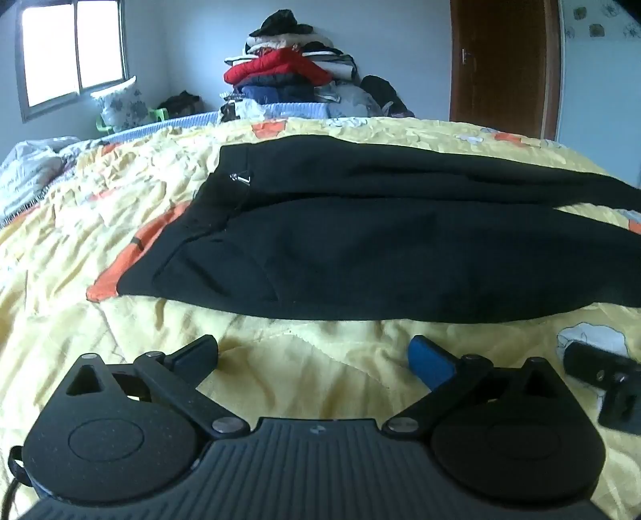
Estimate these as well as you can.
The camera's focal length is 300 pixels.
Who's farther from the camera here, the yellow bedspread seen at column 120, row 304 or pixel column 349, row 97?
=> pixel column 349, row 97
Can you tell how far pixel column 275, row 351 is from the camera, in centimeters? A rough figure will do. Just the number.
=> 15
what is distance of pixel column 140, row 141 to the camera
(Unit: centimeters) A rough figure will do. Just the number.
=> 66
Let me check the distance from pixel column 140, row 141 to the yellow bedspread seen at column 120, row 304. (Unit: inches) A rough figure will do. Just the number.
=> 28
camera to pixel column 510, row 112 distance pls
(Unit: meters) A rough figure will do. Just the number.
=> 1.79
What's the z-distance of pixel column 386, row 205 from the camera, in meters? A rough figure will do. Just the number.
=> 0.24
